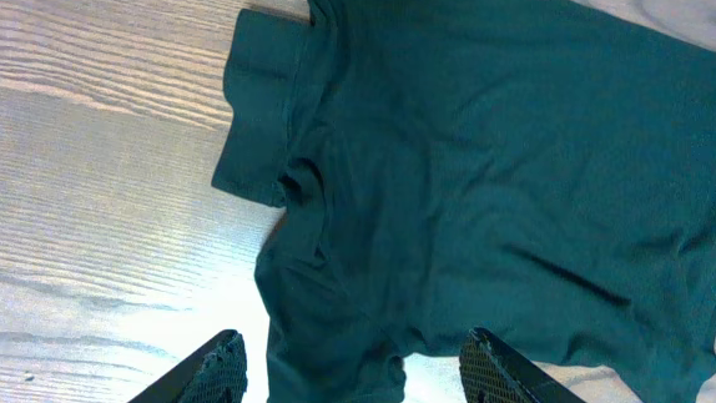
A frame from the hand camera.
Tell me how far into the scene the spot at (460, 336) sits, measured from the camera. Its depth is about 44.3 centimeters.
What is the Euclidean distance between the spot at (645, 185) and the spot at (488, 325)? Looks like 24.4 centimeters.
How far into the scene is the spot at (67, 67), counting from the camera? The depth is 40.6 centimeters.
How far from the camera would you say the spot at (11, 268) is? 40.0 centimeters from the camera.
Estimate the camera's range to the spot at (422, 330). 43.7 centimeters, roughly.
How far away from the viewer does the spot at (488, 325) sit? I'd estimate 44.7 centimeters.
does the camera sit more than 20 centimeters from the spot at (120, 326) yep
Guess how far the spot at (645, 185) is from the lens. Looks like 46.7 centimeters.
